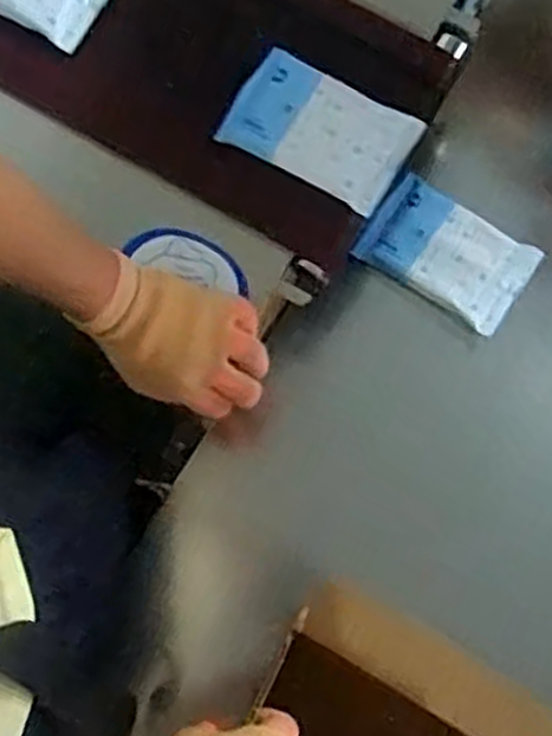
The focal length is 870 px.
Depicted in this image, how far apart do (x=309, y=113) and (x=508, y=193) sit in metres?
0.21

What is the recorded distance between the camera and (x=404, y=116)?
2.103ft

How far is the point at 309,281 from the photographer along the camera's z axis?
0.64 metres

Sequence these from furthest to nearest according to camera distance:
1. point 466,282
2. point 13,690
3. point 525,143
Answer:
point 525,143 → point 466,282 → point 13,690

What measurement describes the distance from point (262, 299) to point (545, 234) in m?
0.26

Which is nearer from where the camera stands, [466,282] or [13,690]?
[13,690]

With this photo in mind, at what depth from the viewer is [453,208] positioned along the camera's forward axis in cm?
71.1

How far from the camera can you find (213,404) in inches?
24.41

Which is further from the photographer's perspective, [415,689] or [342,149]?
[342,149]

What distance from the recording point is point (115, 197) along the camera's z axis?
65.4 centimetres

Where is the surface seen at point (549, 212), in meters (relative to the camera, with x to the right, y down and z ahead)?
(0.235, -0.134, 0.747)

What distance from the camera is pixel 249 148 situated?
649mm

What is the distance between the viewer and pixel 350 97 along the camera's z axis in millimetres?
649

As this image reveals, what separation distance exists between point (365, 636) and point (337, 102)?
382 millimetres

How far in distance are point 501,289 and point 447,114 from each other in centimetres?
22.2

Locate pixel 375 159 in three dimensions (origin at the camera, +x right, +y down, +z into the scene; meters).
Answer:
(0.073, -0.153, 0.639)

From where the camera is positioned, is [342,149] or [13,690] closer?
[13,690]

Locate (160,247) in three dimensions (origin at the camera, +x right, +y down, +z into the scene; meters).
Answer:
(-0.086, -0.089, 0.649)

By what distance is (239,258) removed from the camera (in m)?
0.64

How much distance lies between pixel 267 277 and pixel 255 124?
114mm

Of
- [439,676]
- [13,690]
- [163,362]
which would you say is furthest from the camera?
[163,362]

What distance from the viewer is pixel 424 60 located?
2.232 ft

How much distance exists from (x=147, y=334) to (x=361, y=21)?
0.31m
